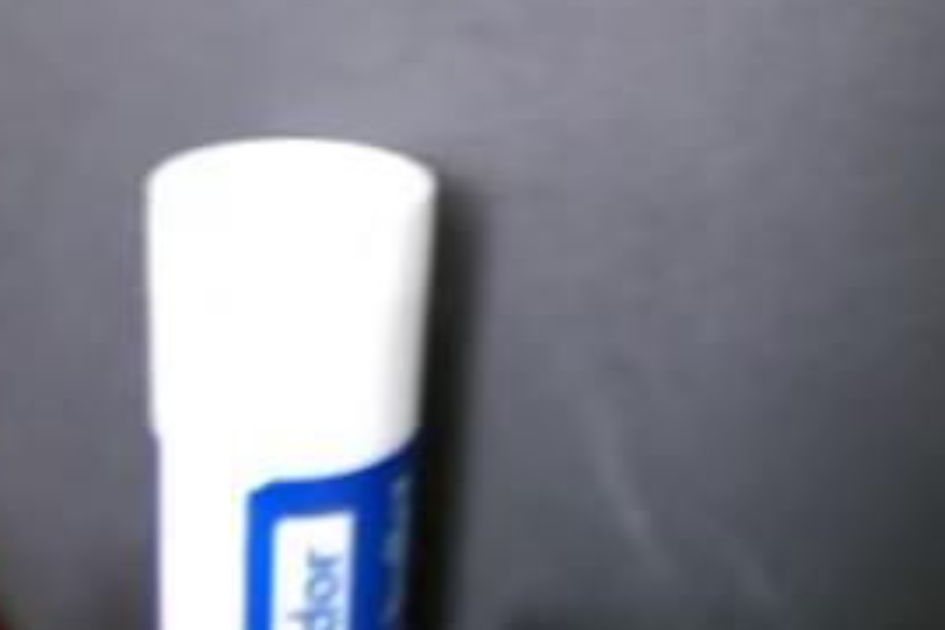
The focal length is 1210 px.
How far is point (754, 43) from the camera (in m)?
0.077
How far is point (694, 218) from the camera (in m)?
0.081
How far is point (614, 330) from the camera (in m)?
0.085
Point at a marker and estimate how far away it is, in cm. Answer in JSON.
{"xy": [285, 243], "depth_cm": 7.6}
